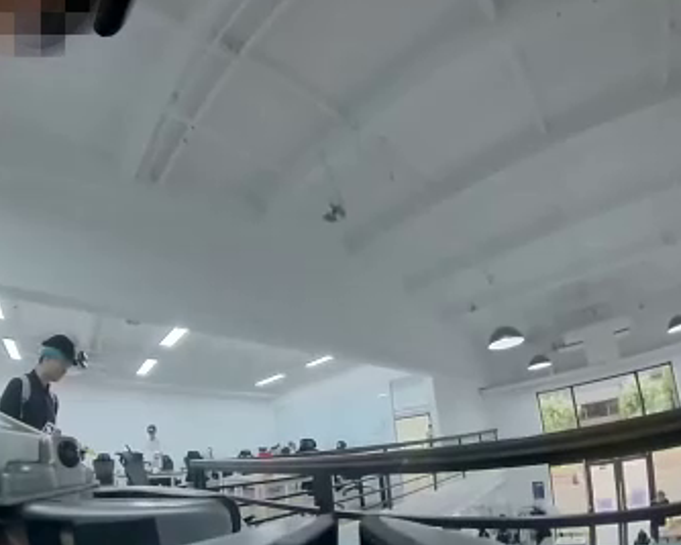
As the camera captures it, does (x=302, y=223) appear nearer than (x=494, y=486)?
Yes

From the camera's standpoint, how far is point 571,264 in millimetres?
4824

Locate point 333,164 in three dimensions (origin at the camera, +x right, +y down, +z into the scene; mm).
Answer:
(-71, -1090, 3157)

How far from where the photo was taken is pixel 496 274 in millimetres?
5152

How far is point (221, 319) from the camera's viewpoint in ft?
9.402

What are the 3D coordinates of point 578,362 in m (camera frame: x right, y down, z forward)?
(4.975, 1.576, 5.248)

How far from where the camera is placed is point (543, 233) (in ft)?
13.648

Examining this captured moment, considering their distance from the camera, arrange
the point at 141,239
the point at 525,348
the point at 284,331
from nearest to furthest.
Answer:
the point at 141,239 → the point at 284,331 → the point at 525,348

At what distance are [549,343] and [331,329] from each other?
4.989 meters

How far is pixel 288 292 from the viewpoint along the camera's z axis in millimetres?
3592

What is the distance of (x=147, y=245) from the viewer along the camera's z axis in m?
2.572

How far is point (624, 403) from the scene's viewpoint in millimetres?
4425

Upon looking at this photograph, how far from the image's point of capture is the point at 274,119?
108.16 inches

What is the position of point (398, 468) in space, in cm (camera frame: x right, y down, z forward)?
(20.3, 65.1, 87.9)

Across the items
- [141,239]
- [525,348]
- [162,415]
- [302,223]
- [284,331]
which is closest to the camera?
[141,239]

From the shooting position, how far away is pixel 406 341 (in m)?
4.975

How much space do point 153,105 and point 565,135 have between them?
3800 millimetres

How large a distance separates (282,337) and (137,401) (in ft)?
13.386

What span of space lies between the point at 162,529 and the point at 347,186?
3676 millimetres

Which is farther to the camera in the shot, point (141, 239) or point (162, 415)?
point (162, 415)

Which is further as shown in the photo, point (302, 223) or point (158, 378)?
point (158, 378)

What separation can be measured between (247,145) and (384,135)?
1305 mm

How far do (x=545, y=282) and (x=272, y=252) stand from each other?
475.7 centimetres
